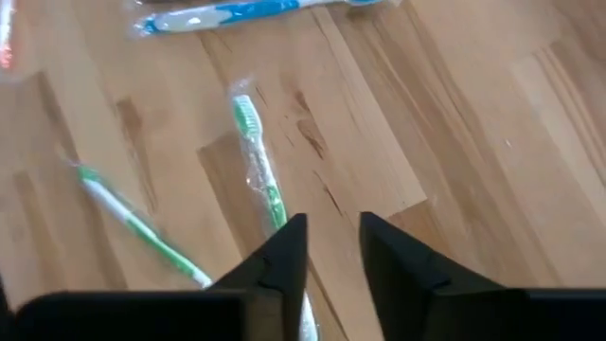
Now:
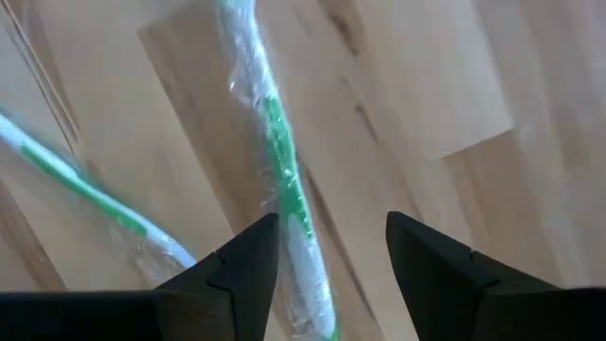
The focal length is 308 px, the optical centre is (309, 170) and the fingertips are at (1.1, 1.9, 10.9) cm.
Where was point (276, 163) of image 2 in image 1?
[274, 225]
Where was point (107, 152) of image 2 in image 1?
[174, 222]
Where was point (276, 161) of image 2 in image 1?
[274, 224]
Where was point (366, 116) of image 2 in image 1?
[331, 194]
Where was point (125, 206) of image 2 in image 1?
[182, 256]
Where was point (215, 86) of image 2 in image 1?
[238, 181]
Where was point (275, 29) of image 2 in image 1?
[275, 148]
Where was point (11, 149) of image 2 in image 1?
[120, 221]
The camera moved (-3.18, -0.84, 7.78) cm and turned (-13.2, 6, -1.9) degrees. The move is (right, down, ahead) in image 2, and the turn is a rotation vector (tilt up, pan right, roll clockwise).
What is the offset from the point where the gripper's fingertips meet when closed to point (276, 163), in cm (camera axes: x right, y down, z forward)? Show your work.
In image 1: (274, 225)
Lens distortion: small
Corrected for the turn = (274, 225) rotated by (13.2, -6, 1.9) degrees = (241, 152)
Parallax in x = 241 - 276 = -35 px
Pixels from centre = 241 - 309 = -68 px
Depth = (focal length · move right - pixels from centre · move ahead) / parallax = (308 · (-3.18) - (-68) · 7.78) / (-35) = (-979.44 - (-529.04)) / (-35) = -450.4 / (-35) = 12.9 cm
Right of the camera = (x - centre x) · depth / focal length = (276 - 309) · 12.9 / 308 = -1.4 cm
Down from the camera = (y - centre y) · depth / focal length = (163 - 170) · 12.9 / 308 = -0.3 cm
Offset = (right, down, depth) - fingertips = (-1.4, -0.3, 12.9) - (1.1, 1.9, 10.9) = (-2.5, -2.2, 2.0) cm
If I closed now, would that point be between the fingertips? no
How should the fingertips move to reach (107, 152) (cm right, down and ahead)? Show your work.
In image 1: (174, 222)
Lens distortion: small
Corrected for the turn = (174, 222) rotated by (13.2, -6, 1.9) degrees = (135, 146)
Parallax in x = 135 - 107 = 28 px
Pixels from centre = 135 - 309 = -174 px
Depth = (focal length · move right - pixels from centre · move ahead) / parallax = (308 · (-3.18) - (-174) · 7.78) / 28 = (-979.44 - (-1353.72)) / 28 = 374.28 / 28 = 13.4 cm
Right of the camera = (x - centre x) · depth / focal length = (107 - 309) · 13.4 / 308 = -8.8 cm
Down from the camera = (y - centre y) · depth / focal length = (152 - 170) · 13.4 / 308 = -0.8 cm
Offset = (right, down, depth) - fingertips = (-8.8, -0.8, 13.4) - (1.1, 1.9, 10.9) = (-9.9, -2.7, 2.5) cm
If I closed now, would that point be between the fingertips? no
